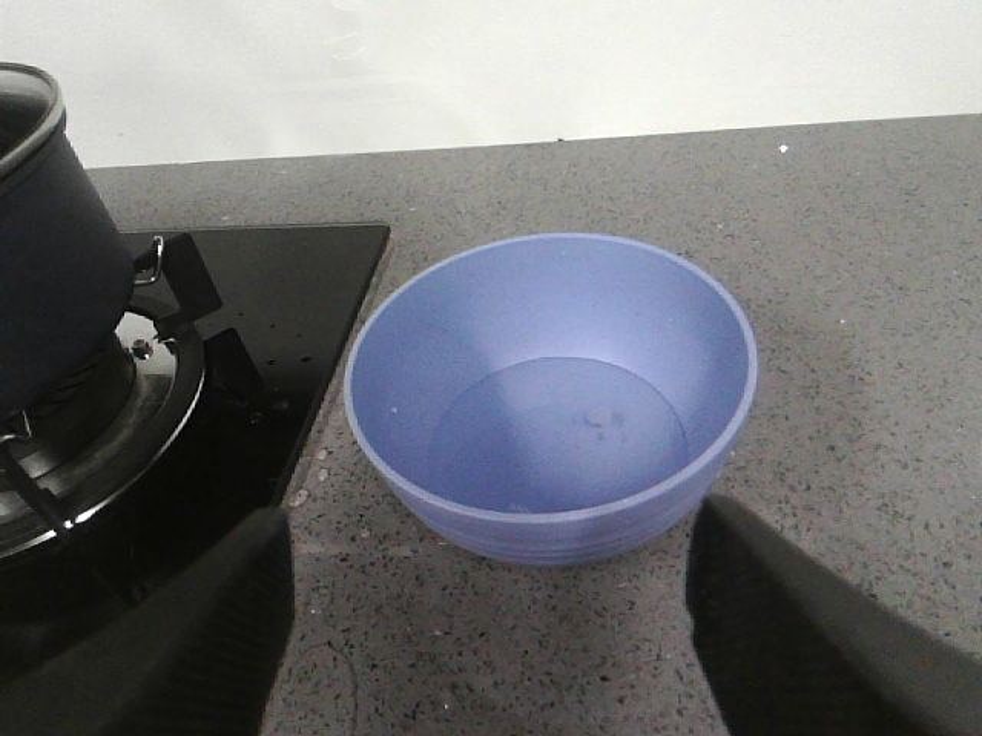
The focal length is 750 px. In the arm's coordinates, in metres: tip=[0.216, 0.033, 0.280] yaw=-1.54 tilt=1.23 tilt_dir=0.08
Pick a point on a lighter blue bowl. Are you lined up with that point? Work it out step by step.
Lighter blue bowl: pixel (550, 390)
Going straight down, the gripper lands: below the image
Gap right in the image ≈ 0.005 m
Gap up in the image ≈ 0.179 m
Image right, in the arm's axes = (cos(yaw), sin(yaw)) = (cos(-1.54), sin(-1.54)) = (0.031, -1.000)
Image up, in the arm's axes = (-sin(yaw), cos(yaw)) = (1.000, 0.031)
Move = gap right × image right + gap up × image up = 0.005 × (0.031, -1.000) + 0.179 × (1.000, 0.031) = (0.179, 0.001) m
New position = tip + move = (0.216, 0.033) + (0.179, 0.001) = (0.395, 0.034) m
Length of the move = √(0.179² + 0.001²) = 0.179 m
Lined up (within 0.02 m)? 0.179 ≥ 0.02, so no
